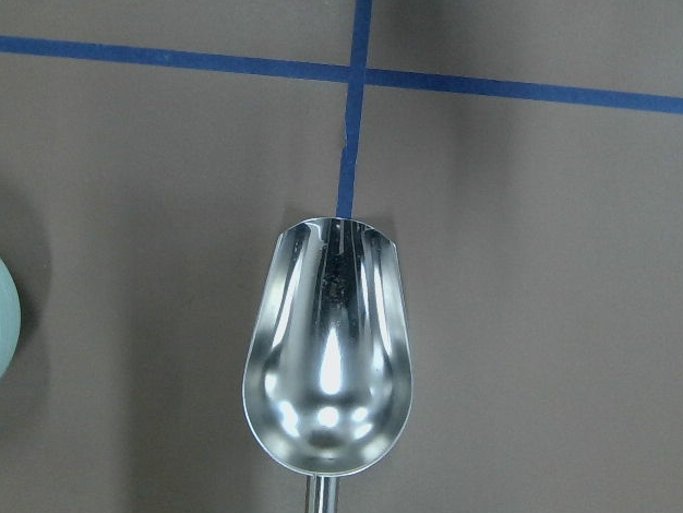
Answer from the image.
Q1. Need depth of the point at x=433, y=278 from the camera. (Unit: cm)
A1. 32.2cm

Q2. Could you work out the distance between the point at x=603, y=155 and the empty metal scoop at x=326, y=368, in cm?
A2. 21.7cm

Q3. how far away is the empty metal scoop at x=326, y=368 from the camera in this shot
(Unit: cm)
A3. 29.1cm

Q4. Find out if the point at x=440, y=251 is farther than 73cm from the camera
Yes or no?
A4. no

